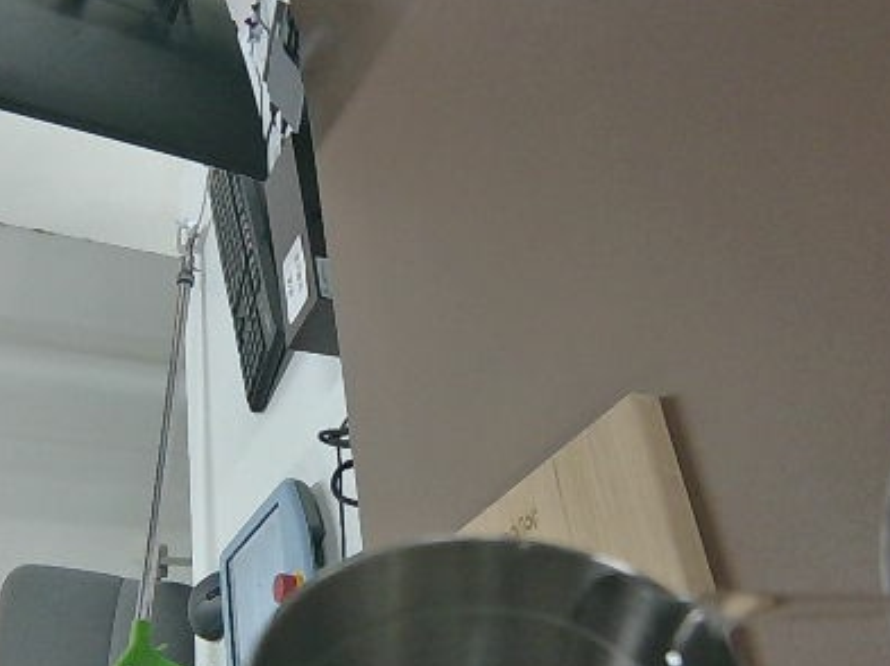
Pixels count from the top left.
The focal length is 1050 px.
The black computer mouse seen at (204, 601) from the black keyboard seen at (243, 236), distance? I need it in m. 0.455
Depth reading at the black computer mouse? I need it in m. 1.287
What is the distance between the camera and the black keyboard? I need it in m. 1.324
